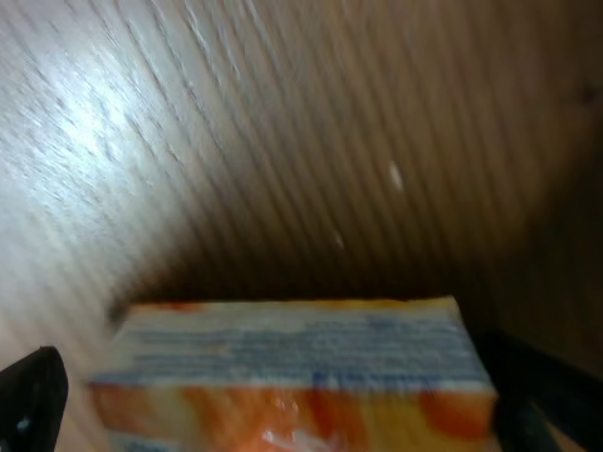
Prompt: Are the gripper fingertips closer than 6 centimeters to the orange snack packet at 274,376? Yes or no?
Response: yes

